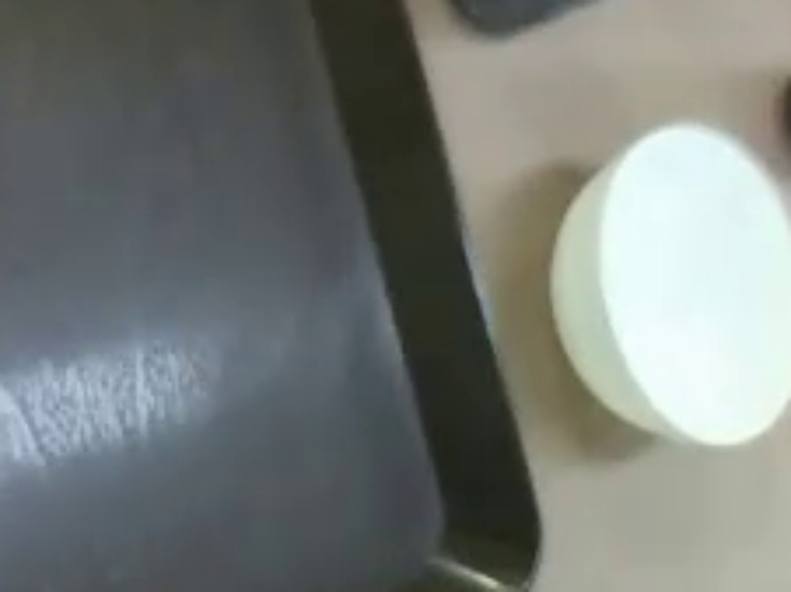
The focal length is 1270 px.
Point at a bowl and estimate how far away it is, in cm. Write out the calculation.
Position in the image: (677, 271)
Edges: (682, 124), (682, 443)
Size in the image = 443 − 124 = 319 px
Physical size ≈ 11.5 cm
Distance = focal length × physical size / size in the image = 1270 × 11.5 / 319 = 45.8 cm
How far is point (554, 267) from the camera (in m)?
0.442
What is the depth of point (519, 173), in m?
0.452
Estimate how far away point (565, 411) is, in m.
0.454
